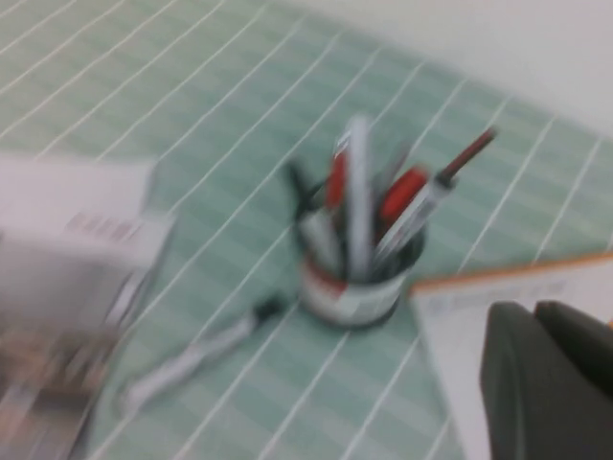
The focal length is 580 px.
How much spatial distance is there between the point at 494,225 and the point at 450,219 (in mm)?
39

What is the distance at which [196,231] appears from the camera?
521 millimetres

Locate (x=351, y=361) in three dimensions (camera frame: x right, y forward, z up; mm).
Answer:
(41, 451, -98)

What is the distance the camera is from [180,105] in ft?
2.006

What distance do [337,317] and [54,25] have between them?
0.507 m

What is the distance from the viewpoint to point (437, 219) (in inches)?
20.78

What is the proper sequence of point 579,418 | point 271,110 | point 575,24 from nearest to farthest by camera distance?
point 579,418, point 575,24, point 271,110

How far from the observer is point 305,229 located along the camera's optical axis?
40.2 cm

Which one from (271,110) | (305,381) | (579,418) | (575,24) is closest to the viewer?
(579,418)

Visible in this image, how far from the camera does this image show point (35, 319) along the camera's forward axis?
47.2 centimetres

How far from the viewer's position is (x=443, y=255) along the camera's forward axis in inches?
19.87

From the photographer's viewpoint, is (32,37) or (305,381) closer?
(305,381)

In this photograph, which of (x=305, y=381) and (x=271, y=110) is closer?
(x=305, y=381)

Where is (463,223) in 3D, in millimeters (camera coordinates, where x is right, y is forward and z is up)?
(149, 525, 12)

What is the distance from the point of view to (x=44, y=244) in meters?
0.513

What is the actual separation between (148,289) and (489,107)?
39.1cm

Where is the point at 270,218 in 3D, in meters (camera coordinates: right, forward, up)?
(-0.026, 0.528, 0.016)

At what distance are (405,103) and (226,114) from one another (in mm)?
189

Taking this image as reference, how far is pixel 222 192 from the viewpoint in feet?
1.794

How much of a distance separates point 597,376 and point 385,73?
592 mm

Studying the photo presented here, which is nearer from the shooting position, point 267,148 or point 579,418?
point 579,418

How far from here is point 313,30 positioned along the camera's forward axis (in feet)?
2.241

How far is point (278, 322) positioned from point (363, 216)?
0.129m
